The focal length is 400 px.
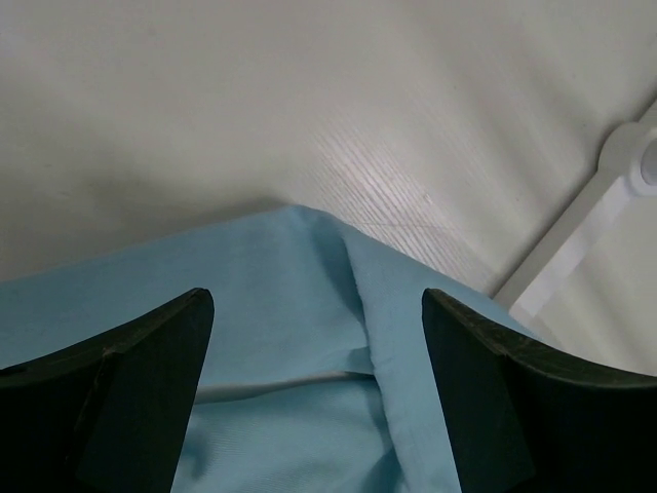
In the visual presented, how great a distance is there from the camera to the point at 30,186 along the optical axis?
20.8 centimetres

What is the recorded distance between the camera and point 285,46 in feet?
0.763

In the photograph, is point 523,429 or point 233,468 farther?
point 233,468

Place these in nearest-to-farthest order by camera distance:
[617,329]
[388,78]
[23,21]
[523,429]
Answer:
[523,429] < [23,21] < [388,78] < [617,329]

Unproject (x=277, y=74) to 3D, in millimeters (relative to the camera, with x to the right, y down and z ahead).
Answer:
(-31, -104, 234)

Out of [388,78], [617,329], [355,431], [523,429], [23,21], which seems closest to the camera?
[523,429]

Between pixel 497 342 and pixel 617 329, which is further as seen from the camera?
pixel 617 329

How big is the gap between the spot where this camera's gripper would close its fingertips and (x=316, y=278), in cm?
10.3

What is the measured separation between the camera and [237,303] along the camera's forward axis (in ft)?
0.792

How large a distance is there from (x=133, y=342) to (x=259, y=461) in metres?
0.209

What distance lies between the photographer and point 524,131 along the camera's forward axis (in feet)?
0.970

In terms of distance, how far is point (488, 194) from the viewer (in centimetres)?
29.7

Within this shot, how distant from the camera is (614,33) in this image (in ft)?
0.996

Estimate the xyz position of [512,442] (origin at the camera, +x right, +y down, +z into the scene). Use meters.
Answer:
(0.034, 0.036, 0.075)

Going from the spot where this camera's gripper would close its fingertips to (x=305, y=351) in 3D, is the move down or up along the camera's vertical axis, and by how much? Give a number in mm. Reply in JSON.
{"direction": "down", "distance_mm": 47}

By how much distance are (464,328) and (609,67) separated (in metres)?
0.320

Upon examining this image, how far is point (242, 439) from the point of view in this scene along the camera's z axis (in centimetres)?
25.9

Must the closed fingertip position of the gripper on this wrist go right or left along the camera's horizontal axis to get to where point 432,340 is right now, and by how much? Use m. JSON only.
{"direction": "right", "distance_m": 0.040}

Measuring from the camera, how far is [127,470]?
0.087 metres

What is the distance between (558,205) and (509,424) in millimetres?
295

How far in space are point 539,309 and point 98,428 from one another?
0.321 metres

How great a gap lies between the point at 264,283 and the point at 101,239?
94 mm

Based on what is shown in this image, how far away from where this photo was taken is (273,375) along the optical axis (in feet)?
0.832

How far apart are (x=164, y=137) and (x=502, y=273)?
10.17 inches

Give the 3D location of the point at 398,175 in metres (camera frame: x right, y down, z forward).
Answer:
(0.046, -0.052, 0.271)

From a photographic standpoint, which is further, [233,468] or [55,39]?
[233,468]

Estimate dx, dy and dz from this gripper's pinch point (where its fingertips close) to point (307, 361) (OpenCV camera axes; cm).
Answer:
(-1.0, 5.4, 10.9)
